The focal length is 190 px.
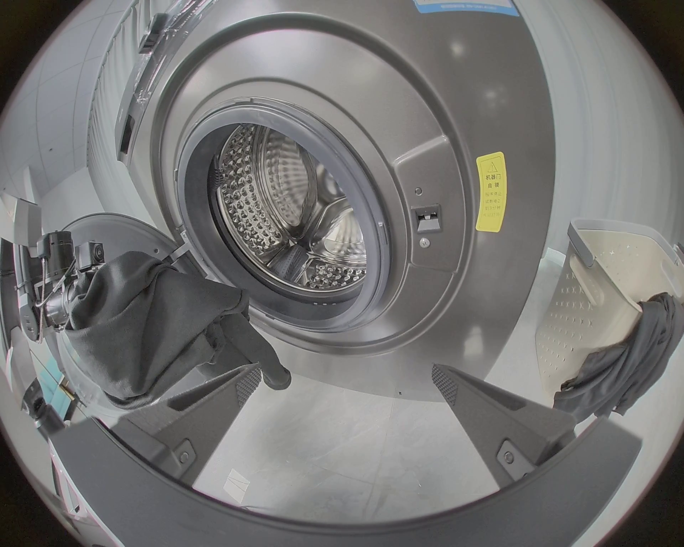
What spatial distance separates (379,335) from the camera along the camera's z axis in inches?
9.82

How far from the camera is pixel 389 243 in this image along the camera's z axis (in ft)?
0.502

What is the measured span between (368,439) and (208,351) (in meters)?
0.430

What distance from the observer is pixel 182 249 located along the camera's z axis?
0.920ft

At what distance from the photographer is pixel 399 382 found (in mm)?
328

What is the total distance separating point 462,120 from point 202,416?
192 mm

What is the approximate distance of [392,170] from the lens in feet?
0.394

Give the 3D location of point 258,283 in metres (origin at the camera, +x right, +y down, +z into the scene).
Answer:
(-0.170, 0.022, 0.356)

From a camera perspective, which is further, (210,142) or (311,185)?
(311,185)

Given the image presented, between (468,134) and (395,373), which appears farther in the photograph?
(395,373)

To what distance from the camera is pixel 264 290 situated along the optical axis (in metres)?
0.354

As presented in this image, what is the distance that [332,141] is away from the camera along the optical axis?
0.116 metres

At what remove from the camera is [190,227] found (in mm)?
246

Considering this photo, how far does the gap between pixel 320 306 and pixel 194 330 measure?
20.4cm

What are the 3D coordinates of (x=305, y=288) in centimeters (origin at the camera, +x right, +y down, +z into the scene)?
(-7.5, 3.2, 37.3)

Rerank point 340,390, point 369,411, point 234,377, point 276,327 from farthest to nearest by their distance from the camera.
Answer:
point 340,390 → point 369,411 → point 276,327 → point 234,377

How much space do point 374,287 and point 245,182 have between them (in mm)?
483
